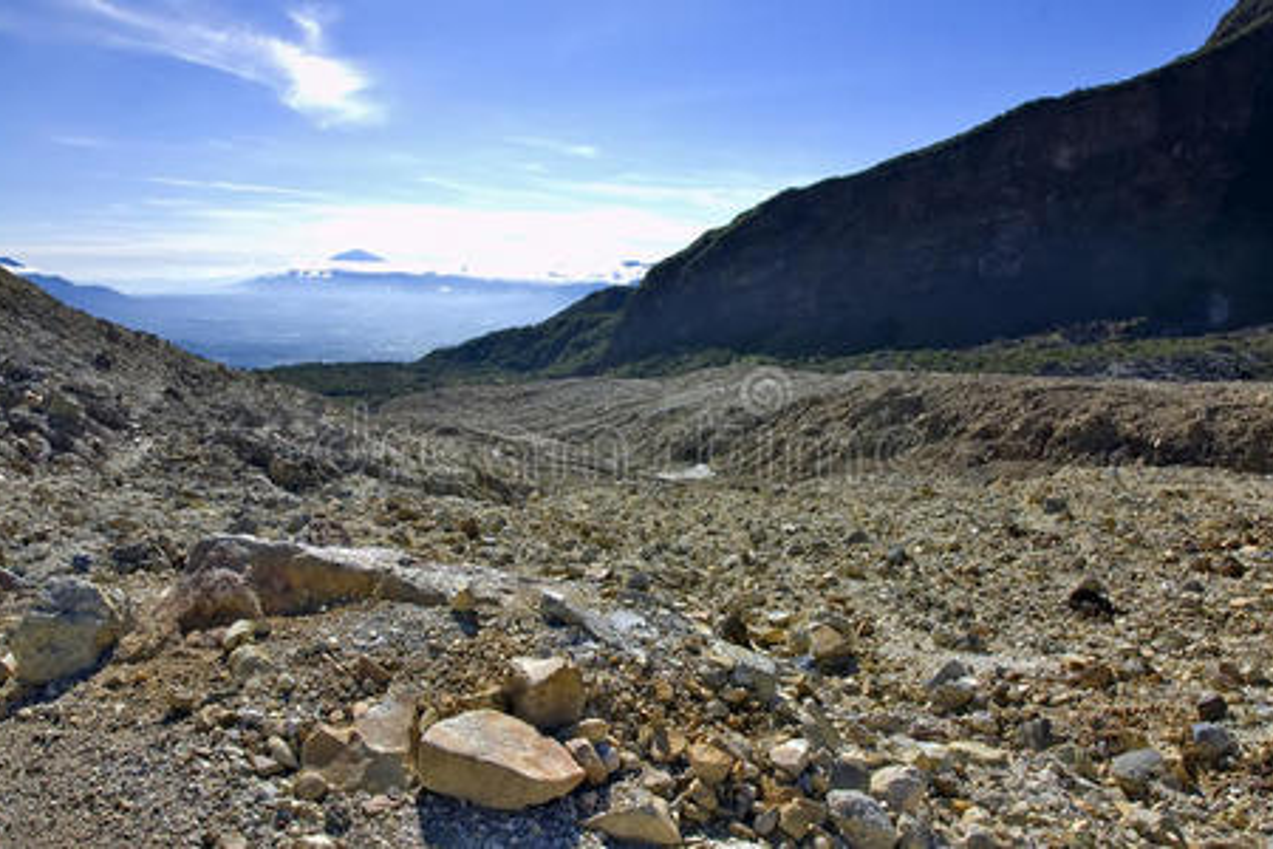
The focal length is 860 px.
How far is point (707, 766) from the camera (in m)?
4.090
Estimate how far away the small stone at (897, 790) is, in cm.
420.3
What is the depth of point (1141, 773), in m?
4.742
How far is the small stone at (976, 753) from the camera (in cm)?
494.5
